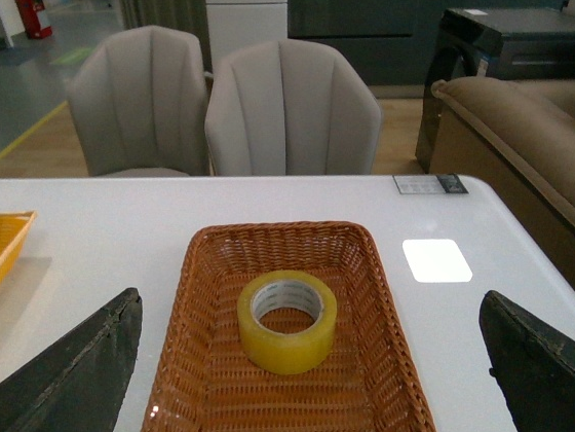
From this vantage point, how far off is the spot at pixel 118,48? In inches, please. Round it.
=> Around 51 inches.
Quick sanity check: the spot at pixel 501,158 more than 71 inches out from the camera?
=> No
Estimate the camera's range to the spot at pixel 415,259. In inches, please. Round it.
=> I'd estimate 25 inches.
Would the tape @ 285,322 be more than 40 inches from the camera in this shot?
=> No
